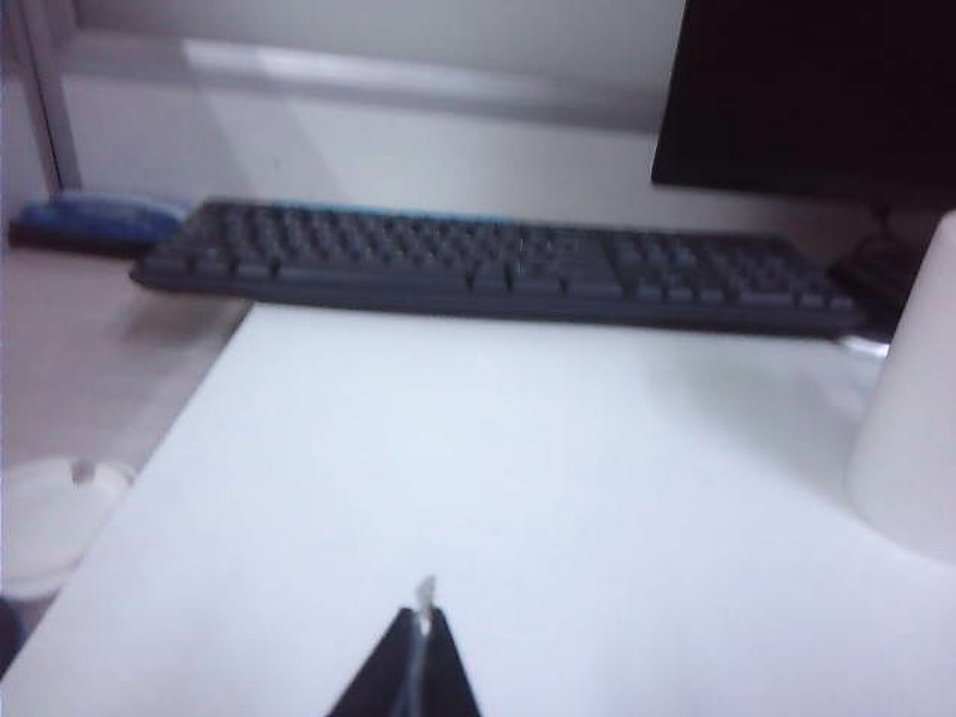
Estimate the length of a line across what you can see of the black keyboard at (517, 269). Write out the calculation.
True size ≈ 43.5 cm
Edge pixels: (159, 245), (849, 292)
Size in pixels = √((849 − 159)² + (292 − 245)²) = 692 px
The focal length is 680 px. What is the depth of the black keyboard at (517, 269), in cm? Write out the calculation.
Distance from the camera = focal length × true size ÷ size in pixels = 680 × 43.5 ÷ 692 = 42.7 cm
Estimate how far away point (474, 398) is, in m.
0.345
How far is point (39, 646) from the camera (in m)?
0.207
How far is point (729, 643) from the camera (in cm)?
23.2
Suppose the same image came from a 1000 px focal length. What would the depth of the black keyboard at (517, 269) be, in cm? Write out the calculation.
Distance from the camera = focal length × true size ÷ size in pixels = 1000 × 43.5 ÷ 692 = 62.9 cm
